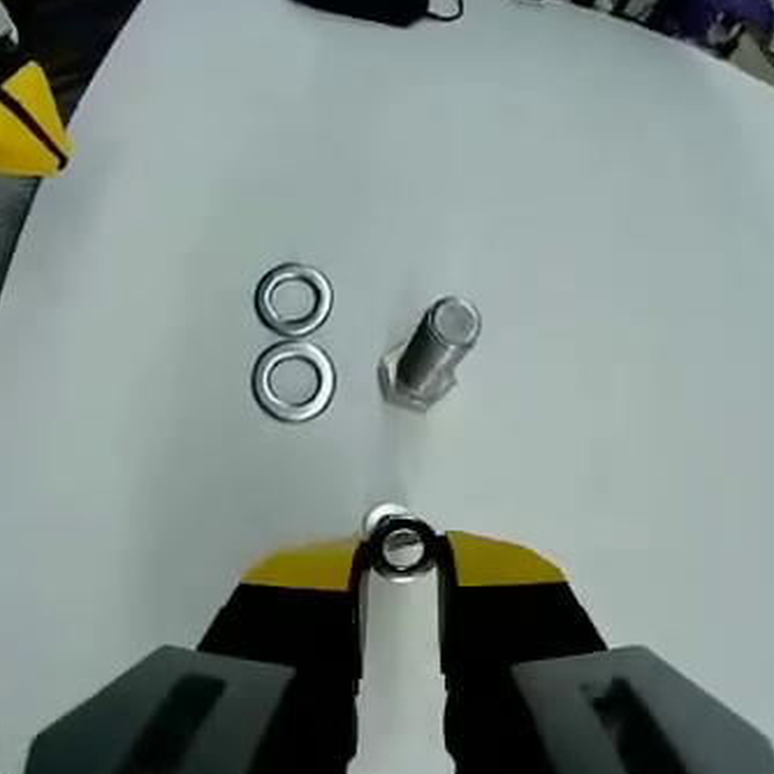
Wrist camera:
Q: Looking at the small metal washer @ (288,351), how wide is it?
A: Something like 3.6 cm.
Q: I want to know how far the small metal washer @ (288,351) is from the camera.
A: 21.4 cm.
